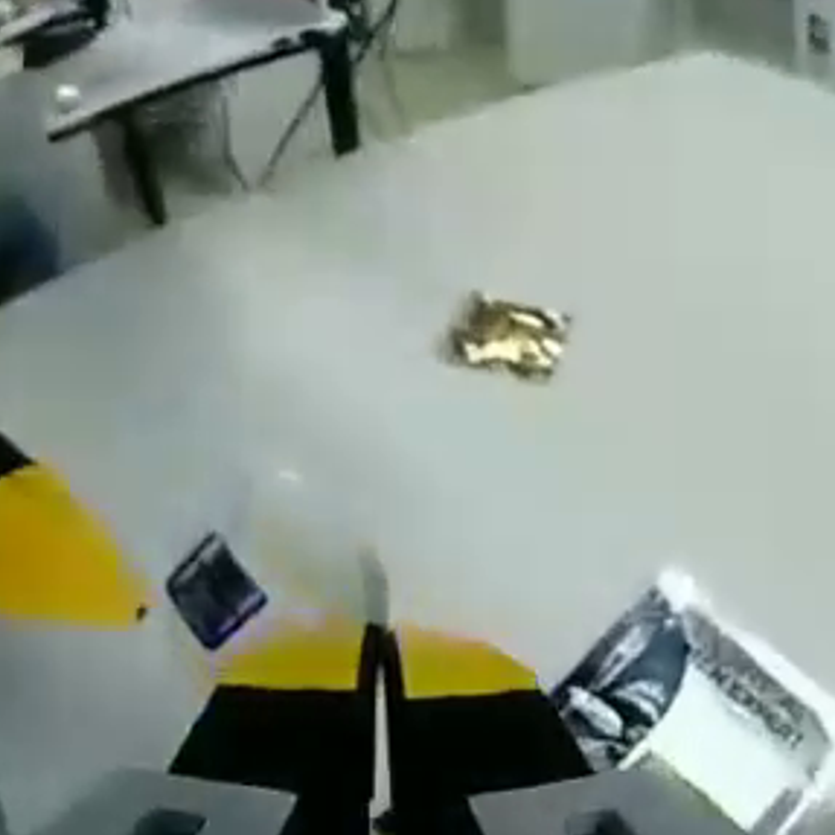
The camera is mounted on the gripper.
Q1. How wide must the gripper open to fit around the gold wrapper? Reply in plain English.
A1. In reality, the gold wrapper is 6.8 centimetres wide.

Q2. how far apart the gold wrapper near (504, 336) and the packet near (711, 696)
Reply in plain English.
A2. The segment joining the gold wrapper and the packet has a length of 22.0 centimetres.

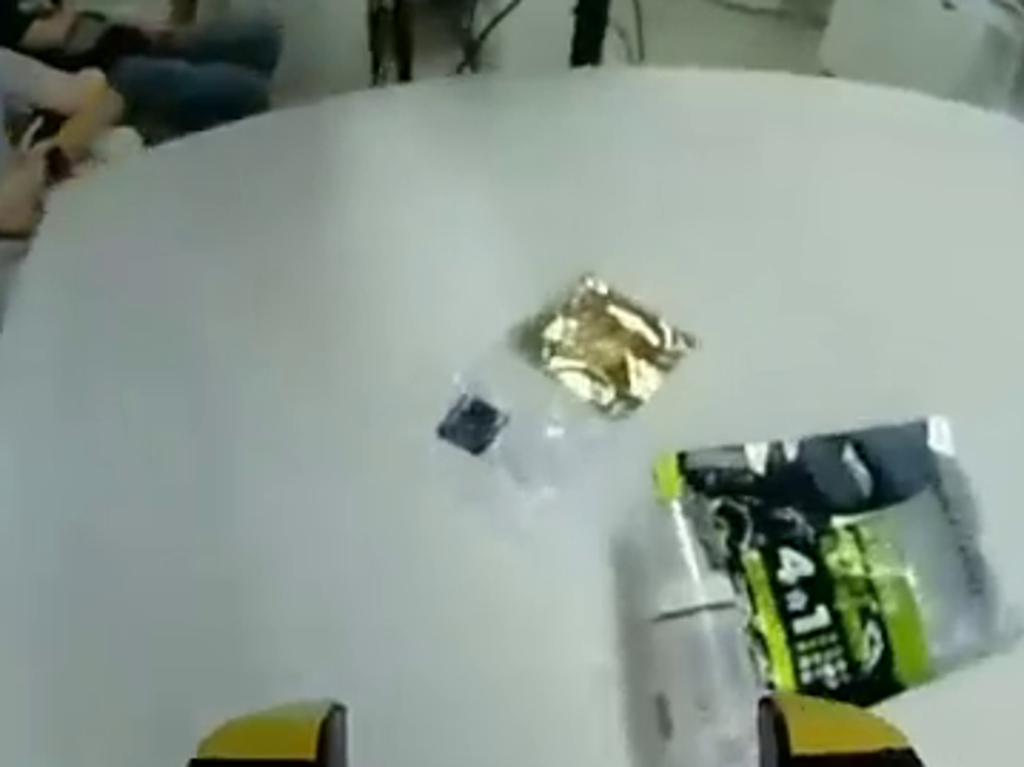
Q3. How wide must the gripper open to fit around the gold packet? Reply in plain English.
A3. In reality, the gold packet is 6.5 centimetres wide.

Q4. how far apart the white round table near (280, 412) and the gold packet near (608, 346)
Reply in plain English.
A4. The segment joining the white round table and the gold packet has a length of 14.6 centimetres.

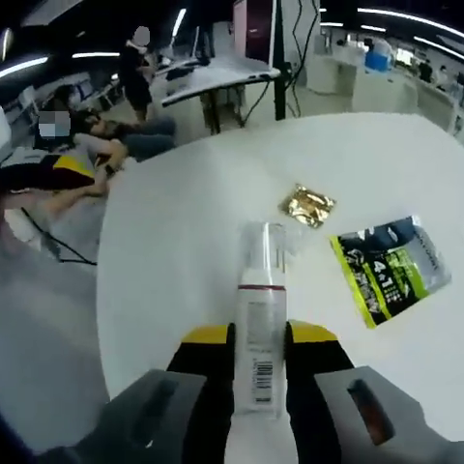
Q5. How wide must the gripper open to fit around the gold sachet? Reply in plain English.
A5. In reality, the gold sachet is 6.6 centimetres wide.

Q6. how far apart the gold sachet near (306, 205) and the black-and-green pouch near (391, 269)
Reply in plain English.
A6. The segment joining the gold sachet and the black-and-green pouch has a length of 14.3 centimetres.

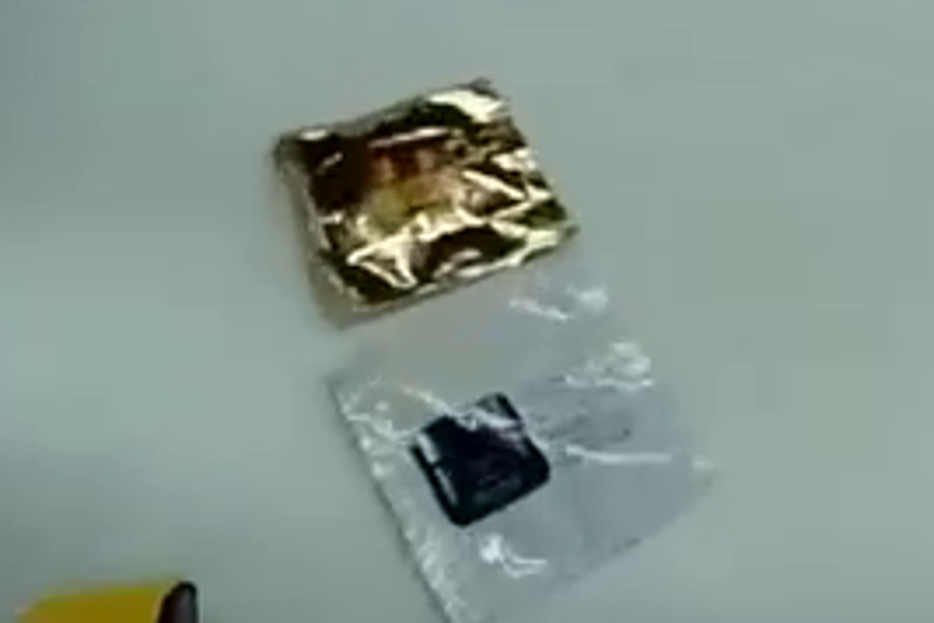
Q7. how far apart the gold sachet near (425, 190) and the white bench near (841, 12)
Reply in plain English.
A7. The segment joining the gold sachet and the white bench has a length of 17.2 centimetres.

